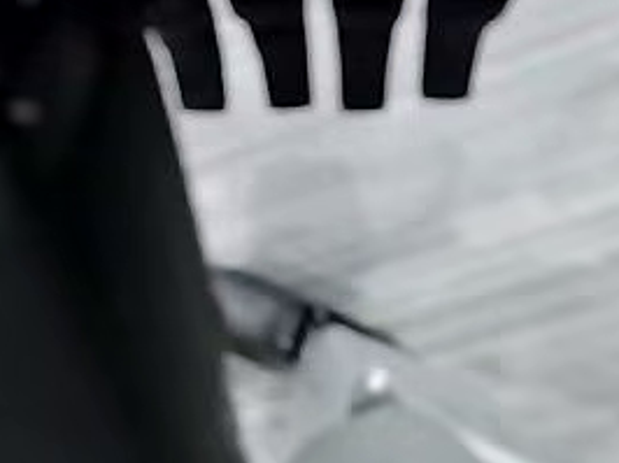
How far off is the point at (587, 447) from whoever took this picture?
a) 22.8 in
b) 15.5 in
a

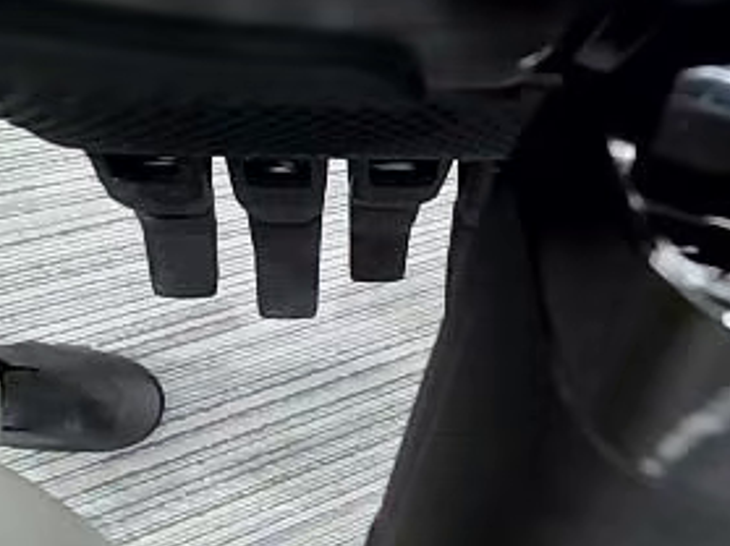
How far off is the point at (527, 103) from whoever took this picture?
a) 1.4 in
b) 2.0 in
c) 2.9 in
c

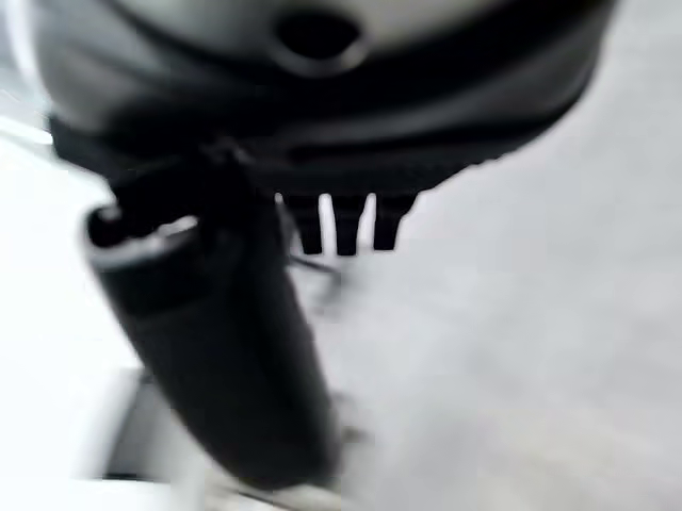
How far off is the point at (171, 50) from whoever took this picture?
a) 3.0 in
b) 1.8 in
b

